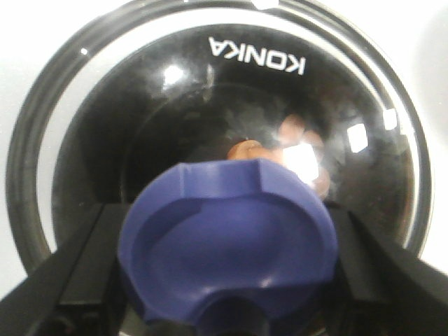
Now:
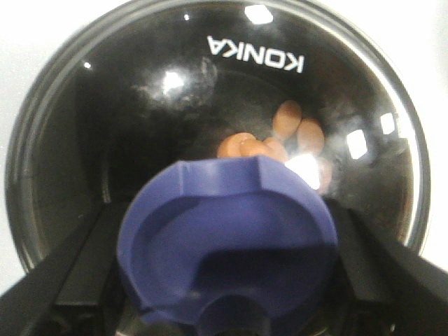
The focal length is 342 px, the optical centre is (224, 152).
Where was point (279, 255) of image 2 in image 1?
moved
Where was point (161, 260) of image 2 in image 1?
moved
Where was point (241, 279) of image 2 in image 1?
moved
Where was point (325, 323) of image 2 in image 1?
on the gripper
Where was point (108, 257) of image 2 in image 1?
on the gripper
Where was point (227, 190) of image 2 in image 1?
moved
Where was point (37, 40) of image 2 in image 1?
hidden
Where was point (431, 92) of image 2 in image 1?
hidden
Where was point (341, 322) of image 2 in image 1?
on the gripper
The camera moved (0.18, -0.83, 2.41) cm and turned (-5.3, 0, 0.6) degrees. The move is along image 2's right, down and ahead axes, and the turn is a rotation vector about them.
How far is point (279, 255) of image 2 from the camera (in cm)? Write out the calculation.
Match in image 1: it moved, so can't triangulate
Estimated depth ≈ 8.3 cm
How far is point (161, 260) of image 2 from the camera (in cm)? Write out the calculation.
Match in image 1: it moved, so can't triangulate
Estimated depth ≈ 8.2 cm
